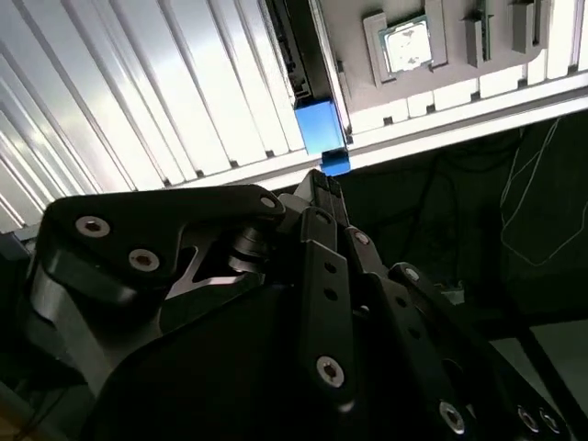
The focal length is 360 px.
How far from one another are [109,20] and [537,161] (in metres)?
1.357

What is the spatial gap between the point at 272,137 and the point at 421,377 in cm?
31.1

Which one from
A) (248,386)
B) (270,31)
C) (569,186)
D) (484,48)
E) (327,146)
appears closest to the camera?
(248,386)

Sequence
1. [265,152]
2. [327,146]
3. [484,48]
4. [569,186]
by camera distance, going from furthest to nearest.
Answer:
[569,186]
[265,152]
[484,48]
[327,146]

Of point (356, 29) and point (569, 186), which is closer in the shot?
point (356, 29)

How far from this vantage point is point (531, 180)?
4.167ft

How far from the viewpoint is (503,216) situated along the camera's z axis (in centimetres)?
134.8

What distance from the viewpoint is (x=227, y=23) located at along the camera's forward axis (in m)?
0.304

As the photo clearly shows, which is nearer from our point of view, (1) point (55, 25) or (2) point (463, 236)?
(1) point (55, 25)

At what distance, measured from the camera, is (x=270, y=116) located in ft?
1.138

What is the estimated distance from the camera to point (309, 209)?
122 mm

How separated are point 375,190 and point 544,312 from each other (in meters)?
1.028

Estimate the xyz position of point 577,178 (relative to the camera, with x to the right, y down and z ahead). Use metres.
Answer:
(1.004, -0.141, 1.268)

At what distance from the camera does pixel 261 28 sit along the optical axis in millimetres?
305

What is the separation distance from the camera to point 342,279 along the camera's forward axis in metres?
0.094

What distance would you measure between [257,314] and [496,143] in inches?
52.69

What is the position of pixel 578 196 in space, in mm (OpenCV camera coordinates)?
(1038, -82, 1306)

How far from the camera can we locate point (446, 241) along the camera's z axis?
4.625 feet

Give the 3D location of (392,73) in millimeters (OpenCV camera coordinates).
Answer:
(84, -122, 304)

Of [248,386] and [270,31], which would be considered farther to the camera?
[270,31]

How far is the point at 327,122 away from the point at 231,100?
182mm

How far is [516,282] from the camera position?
1.514 meters

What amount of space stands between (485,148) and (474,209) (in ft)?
0.776
